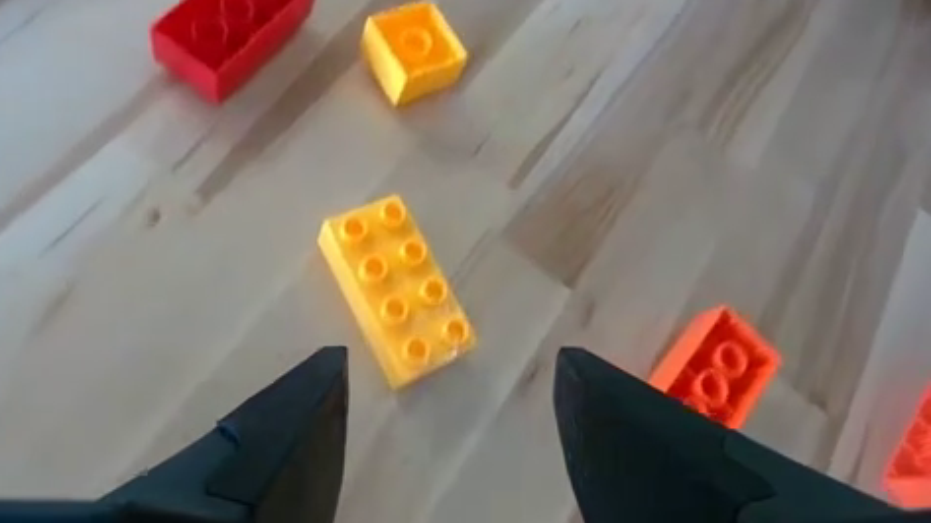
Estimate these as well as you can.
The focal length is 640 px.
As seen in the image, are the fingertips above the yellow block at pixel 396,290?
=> No
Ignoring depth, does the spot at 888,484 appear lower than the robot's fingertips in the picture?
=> Yes
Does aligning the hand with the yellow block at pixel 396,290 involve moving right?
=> No
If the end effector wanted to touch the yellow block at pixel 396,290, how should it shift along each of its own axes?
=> Left 1.3 cm, down 3.0 cm, forward 11.6 cm
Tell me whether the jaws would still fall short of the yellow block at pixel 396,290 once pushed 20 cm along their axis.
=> No
